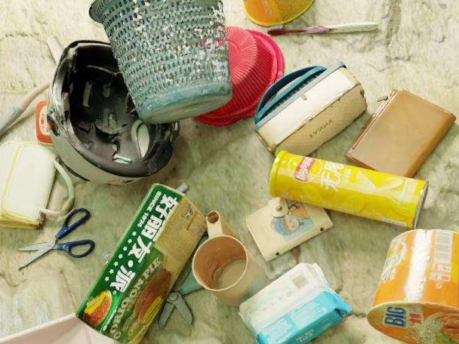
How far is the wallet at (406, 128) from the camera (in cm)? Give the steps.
Edges: (426, 100), (376, 170)
Actual span across the line of sight ≈ 12.9 cm
Apparent span = √((426 − 376)² + (170 − 100)²) = 86 px
Focal length ≈ 690 px
Depth = focal length × actual span / apparent span = 690 × 12.9 / 86 = 103.5 cm
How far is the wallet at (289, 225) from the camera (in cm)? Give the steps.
Edges: (257, 246), (324, 209)
Actual span across the line of sight ≈ 11.8 cm
Apparent span = √((324 − 257)² + (246 − 209)²) = 77 px
Depth = focal length × actual span / apparent span = 690 × 11.8 / 77 = 105.7 cm
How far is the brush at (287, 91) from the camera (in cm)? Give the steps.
Edges: (255, 129), (325, 67)
Actual span across the line of sight ≈ 15.2 cm
Apparent span = √((325 − 255)² + (129 − 67)²) = 94 px
Depth = focal length × actual span / apparent span = 690 × 15.2 / 94 = 111.6 cm
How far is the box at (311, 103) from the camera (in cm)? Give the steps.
Edges: (261, 141), (352, 74)
Actual span across the line of sight ≈ 17.4 cm
Apparent span = √((352 − 261)² + (141 − 74)²) = 113 px
Depth = focal length × actual span / apparent span = 690 × 17.4 / 113 = 106.2 cm
